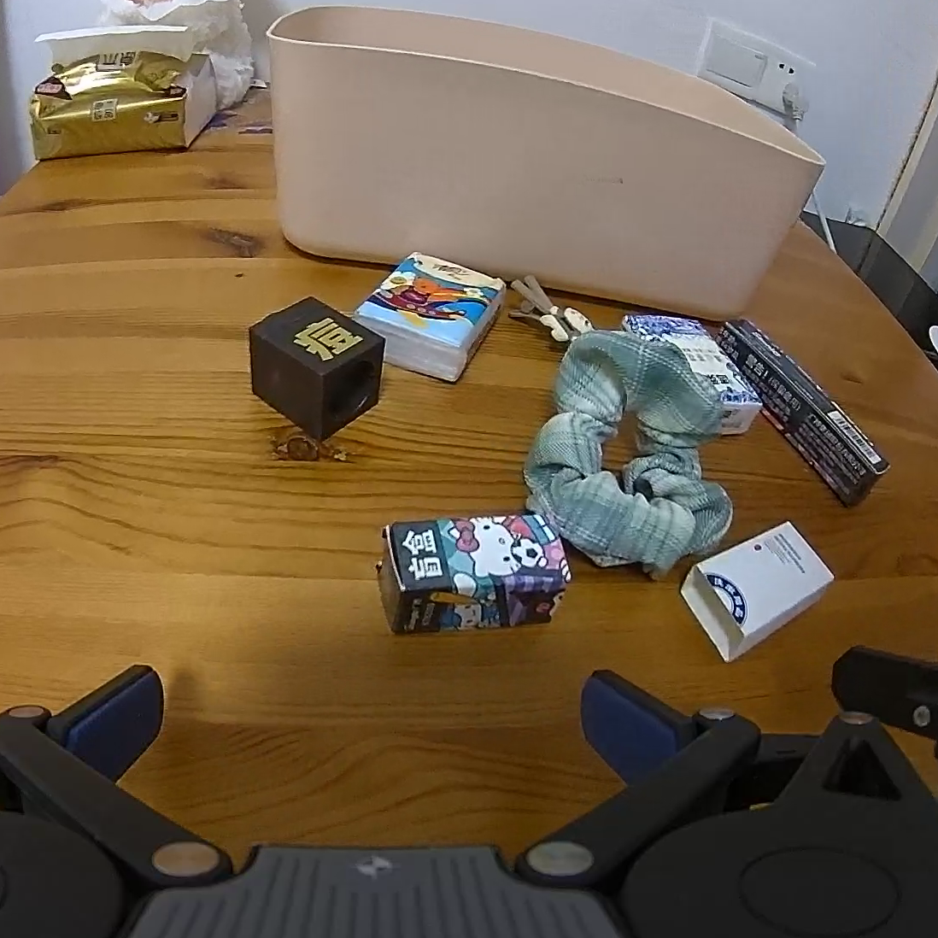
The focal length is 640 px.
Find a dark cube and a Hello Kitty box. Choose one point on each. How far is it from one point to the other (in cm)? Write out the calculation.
Dark cube: pixel (316, 375), depth: about 20.9 cm
Hello Kitty box: pixel (475, 573), depth: about 17.4 cm
Gap across the image: about 7.9 cm
Depth gap = 20.9 - 17.4 = 3.5 cm
Distance = sqrt(gap across the image^2 + depth gap^2) = sqrt(7.9^2 + 3.5^2) = 8.6 cm
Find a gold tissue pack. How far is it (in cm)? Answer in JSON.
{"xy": [112, 110], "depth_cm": 37.8}
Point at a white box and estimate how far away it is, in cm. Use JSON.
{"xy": [758, 588], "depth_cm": 19.0}
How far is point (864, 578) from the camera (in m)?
0.217
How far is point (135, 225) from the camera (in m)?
0.333
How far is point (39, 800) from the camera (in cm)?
7.1
